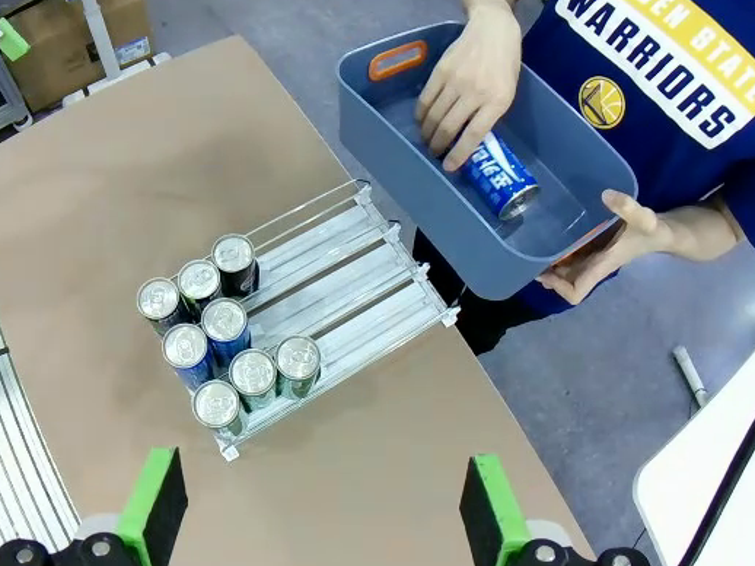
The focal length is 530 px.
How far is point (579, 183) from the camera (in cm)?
54.0
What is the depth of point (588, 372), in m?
1.70
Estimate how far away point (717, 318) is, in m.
1.80
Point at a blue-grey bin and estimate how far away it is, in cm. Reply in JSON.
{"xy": [496, 254], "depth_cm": 45.4}
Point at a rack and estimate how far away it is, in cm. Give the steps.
Location: (343, 283)
Edges: (248, 233), (340, 382)
Apparent size = √((340 - 248)² + (382 - 233)²) = 175 px
True size ≈ 26.1 cm
Depth = focal length × true size / apparent size = 530 × 26.1 / 175 = 79.0 cm
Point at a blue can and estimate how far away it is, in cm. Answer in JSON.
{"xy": [496, 172], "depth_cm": 51.5}
